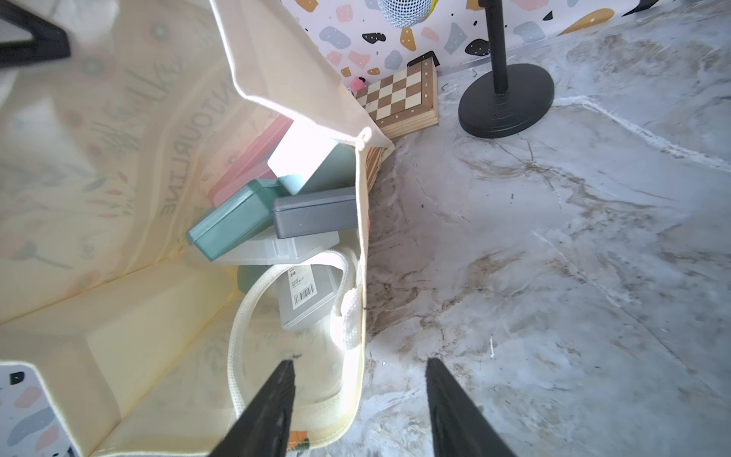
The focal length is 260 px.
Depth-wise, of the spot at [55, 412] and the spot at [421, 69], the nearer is the spot at [55, 412].
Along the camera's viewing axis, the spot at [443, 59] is 0.467 meters out.
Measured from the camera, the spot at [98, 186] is 0.216 meters away.
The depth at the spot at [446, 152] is 0.368 meters.
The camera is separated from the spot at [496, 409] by 0.219 meters.
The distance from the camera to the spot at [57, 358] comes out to 0.159 meters.
